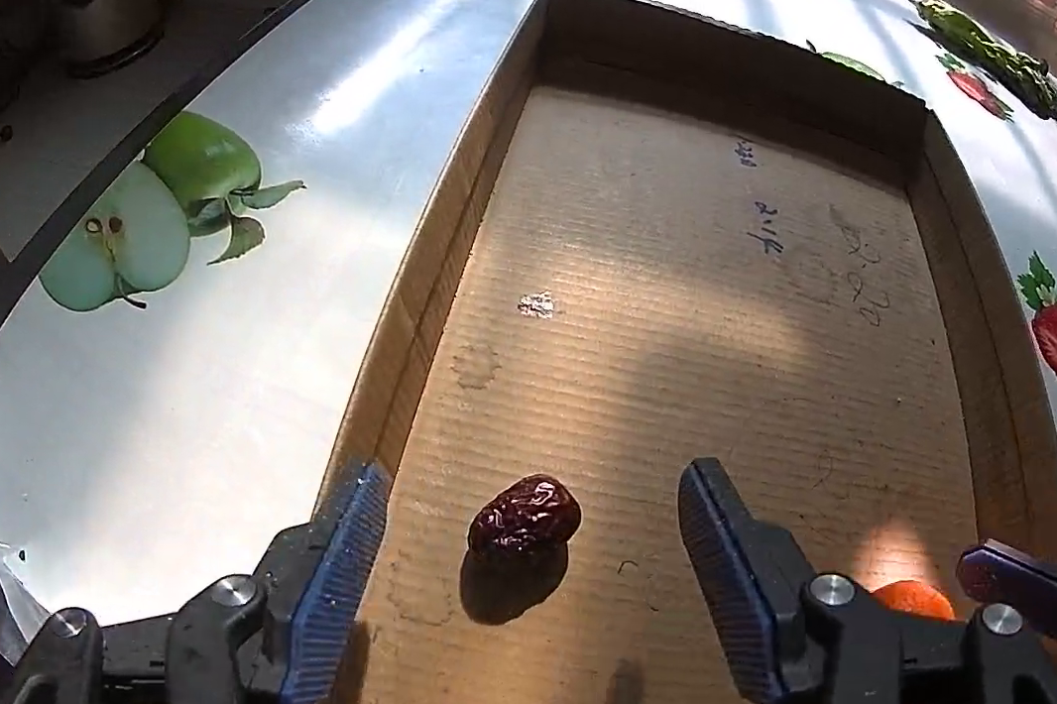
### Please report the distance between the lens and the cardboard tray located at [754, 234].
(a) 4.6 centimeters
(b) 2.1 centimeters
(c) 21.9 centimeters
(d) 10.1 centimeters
c

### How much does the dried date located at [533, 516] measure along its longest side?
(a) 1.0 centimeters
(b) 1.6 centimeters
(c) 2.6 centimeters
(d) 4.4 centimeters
c

